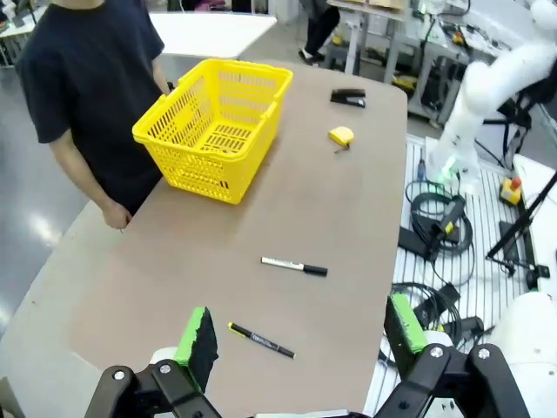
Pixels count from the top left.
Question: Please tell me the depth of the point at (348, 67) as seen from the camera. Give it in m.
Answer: Estimated at 2.33 meters.

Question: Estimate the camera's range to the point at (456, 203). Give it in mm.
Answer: 874 millimeters or so.

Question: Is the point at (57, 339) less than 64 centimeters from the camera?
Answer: no

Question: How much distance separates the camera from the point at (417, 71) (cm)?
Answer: It's 258 centimeters away.

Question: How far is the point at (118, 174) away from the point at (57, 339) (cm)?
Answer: 116 centimeters

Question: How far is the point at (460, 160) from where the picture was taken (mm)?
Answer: Maybe 931 millimeters.

